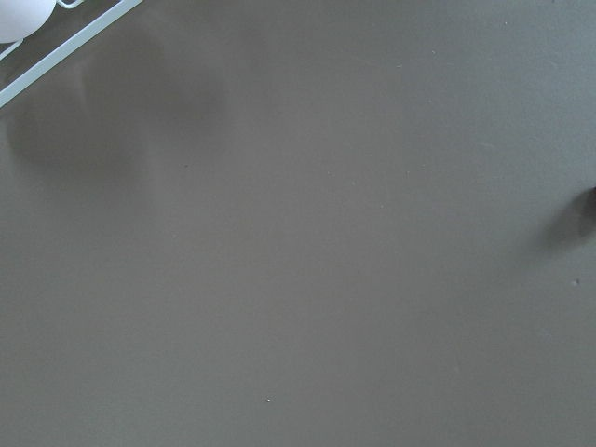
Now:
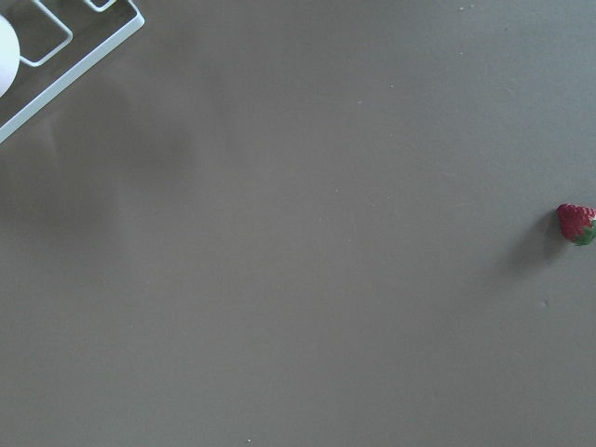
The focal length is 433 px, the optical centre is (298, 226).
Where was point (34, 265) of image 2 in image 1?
[57, 214]
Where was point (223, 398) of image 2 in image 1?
[244, 360]
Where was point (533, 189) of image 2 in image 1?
[571, 166]
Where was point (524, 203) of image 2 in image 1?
[562, 180]
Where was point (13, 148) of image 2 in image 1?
[40, 92]
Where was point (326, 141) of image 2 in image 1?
[363, 104]
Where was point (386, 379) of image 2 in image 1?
[412, 350]
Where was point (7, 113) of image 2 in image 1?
[36, 55]
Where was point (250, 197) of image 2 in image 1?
[282, 157]
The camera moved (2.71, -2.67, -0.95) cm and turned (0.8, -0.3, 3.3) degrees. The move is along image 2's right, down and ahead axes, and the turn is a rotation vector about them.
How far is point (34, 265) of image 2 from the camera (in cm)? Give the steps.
In image 1: (57, 214)
Lens distortion: small
Without the rotation = (57, 214) rotated by (-0.8, 0.3, -3.3) degrees = (60, 234)
Parallax in y = 234 − 265 = -31 px
Pixels from centre = 234 − 226 = 8 px
Depth = (focal length × move down − pixels from centre × move ahead) / parallax = (433 × (-2.67) − 8 × (-0.95)) / (-31) = (-1156.11 − (-7.6)) / (-31) = -1148.51 / (-31) = 37.0 cm
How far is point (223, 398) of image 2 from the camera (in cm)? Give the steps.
In image 1: (244, 360)
Lens distortion: small
Without the rotation = (244, 360) rotated by (-0.8, 0.3, -3.3) degrees = (254, 369)
Parallax in x = 254 − 223 = 31 px
Pixels from centre = 254 − 298 = -44 px
Depth = (focal length × move right − pixels from centre × move ahead) / parallax = (433 × 2.71 − (-44) × (-0.95)) / 31 = (1173.43 − 41.8) / 31 = 1131.63 / 31 = 36.5 cm
